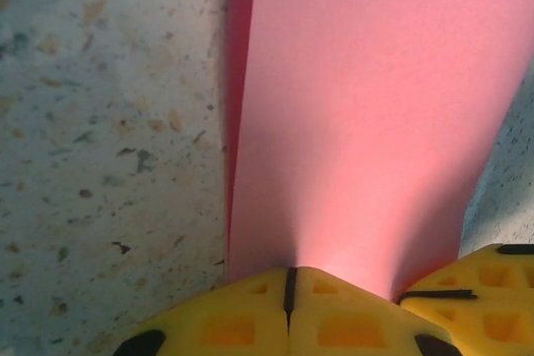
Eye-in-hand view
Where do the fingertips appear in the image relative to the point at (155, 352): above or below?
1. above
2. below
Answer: 1
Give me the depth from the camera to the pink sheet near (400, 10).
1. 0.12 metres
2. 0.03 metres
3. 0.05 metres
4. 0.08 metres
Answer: 4
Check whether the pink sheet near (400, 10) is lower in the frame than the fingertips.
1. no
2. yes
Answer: 1
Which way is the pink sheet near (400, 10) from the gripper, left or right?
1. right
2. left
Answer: 1
